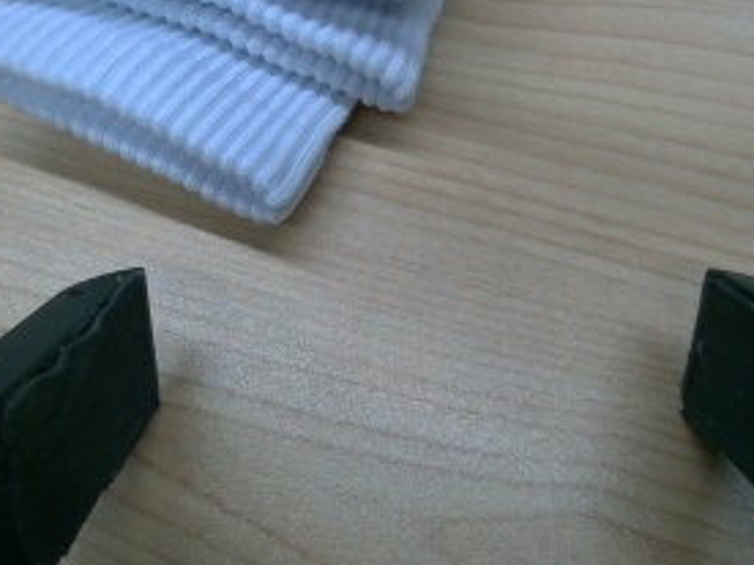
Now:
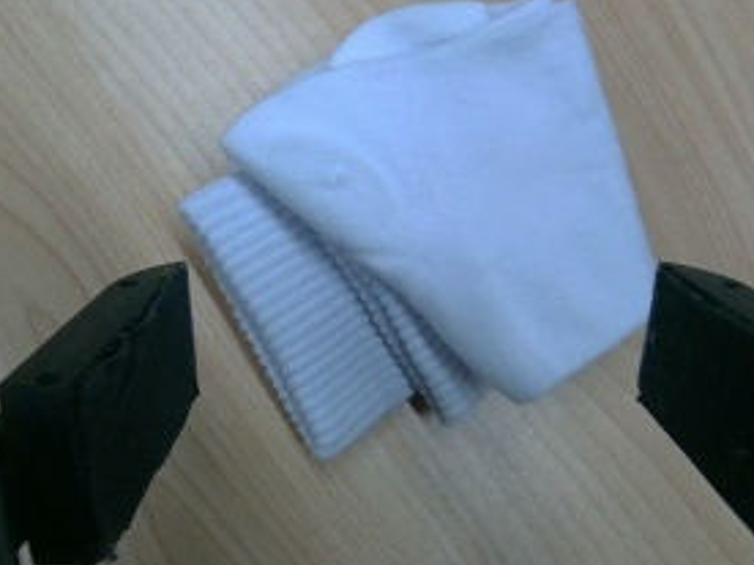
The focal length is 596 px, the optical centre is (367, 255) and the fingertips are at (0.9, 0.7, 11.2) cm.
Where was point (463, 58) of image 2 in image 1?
out of view
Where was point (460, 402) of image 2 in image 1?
[393, 56]
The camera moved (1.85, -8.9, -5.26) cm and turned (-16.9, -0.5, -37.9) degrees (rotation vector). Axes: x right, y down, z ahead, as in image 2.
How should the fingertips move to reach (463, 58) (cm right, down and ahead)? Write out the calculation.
In image 1: out of view, so can't triangulate
Estimated depth ≈ 14.3 cm
Right of the camera = (x − centre x) × depth / focal length = (463 − 367) × 14.3 / 596 = 2.3 cm
Down from the camera = (y − centre y) × depth / focal length = (58 − 255) × 14.3 / 596 = -4.7 cm
From the fingertips = (right, down, depth) − fingertips = (2.3, -4.7, 14.3) − (0.9, 0.7, 11.2) = (1.4, -5.4, 3.1) cm
Between the fingers? no
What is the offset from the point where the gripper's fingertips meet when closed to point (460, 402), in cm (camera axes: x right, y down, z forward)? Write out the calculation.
In image 1: (393, 56)
Lens distortion: small
Corrected for the turn = (393, 56) rotated by (16.9, 0.5, 37.9) degrees = (598, -81)
Shift in y = -81 − 402 = -483 px
Pixels from centre = -81 − 255 = -336 px
Depth = (focal length × move down − pixels from centre × move ahead) / shift = (596 × (-8.9) − (-336) × (-5.26)) / (-483) = (-5304.4 − 1767.36) / (-483) = -7071.76 / (-483) = 14.6 cm
Right of the camera = (x − centre x) × depth / focal length = (460 − 367) × 14.6 / 596 = 2.3 cm
Down from the camera = (y − centre y) × depth / focal length = (402 − 255) × 14.6 / 596 = 3.6 cm
From the fingertips = (right, down, depth) − fingertips = (2.3, 3.6, 14.6) − (0.9, 0.7, 11.2) = (1.4, 2.9, 3.4) cm
Between the fingers? no
